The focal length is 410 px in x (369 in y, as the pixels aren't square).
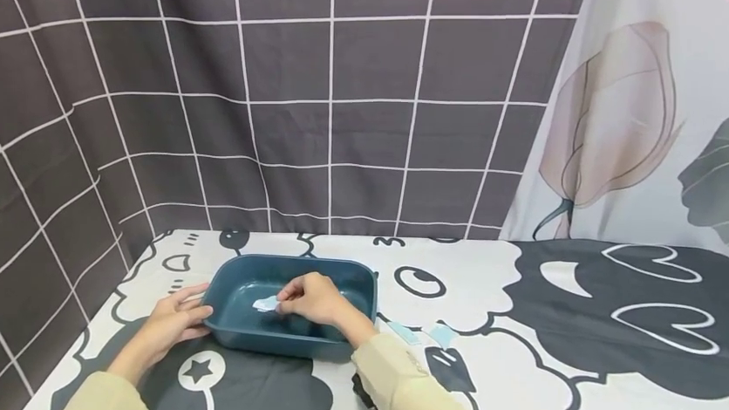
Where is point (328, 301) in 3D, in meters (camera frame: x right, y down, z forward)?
(-0.045, 0.130, 0.508)

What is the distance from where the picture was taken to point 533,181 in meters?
0.716

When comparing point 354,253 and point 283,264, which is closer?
point 283,264

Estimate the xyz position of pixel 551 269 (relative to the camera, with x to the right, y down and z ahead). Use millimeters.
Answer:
(292, 113, 725)

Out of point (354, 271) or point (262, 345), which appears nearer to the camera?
point (262, 345)

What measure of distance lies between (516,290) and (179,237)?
1.983 ft

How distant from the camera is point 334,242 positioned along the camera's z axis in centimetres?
77.9

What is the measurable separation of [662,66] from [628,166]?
16.4 cm

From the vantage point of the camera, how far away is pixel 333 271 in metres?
0.656

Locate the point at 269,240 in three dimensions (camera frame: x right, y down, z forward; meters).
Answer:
(-0.182, 0.077, 0.775)

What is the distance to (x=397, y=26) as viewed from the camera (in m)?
0.560

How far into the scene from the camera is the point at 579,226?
0.770m

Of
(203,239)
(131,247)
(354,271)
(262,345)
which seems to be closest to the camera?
(262,345)

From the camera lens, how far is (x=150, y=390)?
500mm

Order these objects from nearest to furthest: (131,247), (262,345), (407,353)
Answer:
(407,353)
(262,345)
(131,247)

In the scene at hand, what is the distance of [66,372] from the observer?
506 millimetres

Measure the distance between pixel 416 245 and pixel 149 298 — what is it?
47.2cm

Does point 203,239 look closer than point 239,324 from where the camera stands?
No

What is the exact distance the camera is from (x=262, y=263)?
670 millimetres

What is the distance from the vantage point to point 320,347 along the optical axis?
55.8 centimetres

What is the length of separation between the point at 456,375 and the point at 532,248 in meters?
0.323

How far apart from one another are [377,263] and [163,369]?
1.245 ft

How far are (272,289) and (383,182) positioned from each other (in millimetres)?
269
